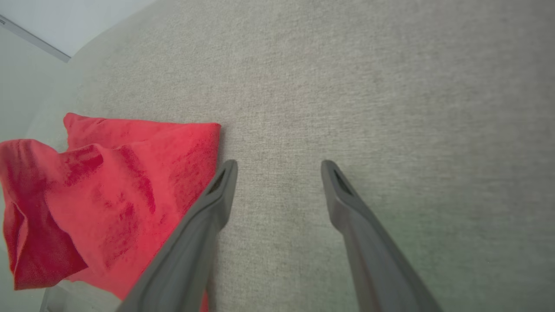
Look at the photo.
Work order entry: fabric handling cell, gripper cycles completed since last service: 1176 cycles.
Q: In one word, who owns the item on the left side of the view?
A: Unknown
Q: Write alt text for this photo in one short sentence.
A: A crumpled red cloth lies on a plain greyish surface beside the two dark fingers of a gripper.
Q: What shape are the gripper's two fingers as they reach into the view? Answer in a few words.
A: Long and tapering
Q: Kindly provide the distance between the point at (x=145, y=34) and the spot seen at (x=112, y=181). Roughly is fine. Don't use digits.
A: Ten inches
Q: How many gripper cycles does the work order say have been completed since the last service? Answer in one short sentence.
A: The work order says 1176 cycles have been completed since the last service.
